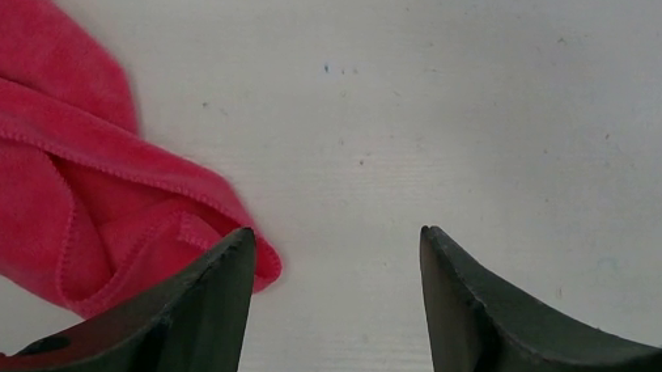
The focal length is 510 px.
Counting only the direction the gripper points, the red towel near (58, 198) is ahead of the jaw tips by 73 millimeters.
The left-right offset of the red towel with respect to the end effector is 148 millimeters left.
